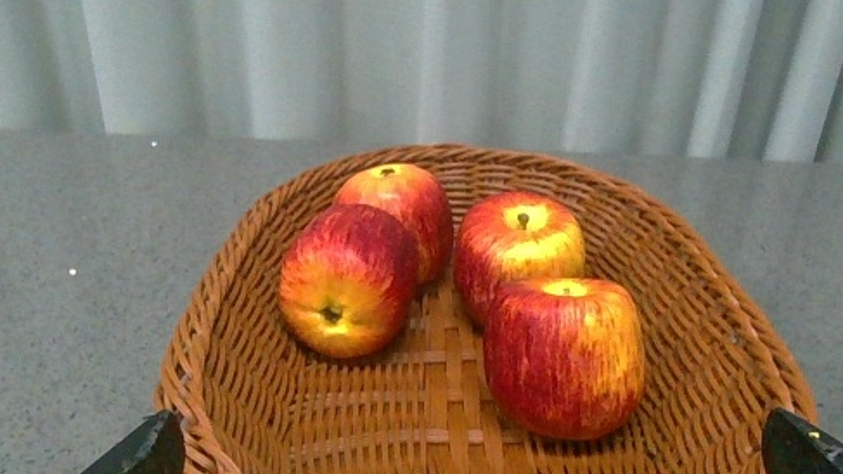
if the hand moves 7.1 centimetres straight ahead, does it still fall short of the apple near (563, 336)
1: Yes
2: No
1

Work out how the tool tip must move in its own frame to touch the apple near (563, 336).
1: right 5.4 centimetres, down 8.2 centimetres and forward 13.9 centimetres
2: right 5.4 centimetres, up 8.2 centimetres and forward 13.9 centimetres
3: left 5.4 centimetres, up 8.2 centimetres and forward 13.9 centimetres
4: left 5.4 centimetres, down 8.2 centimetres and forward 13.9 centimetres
1

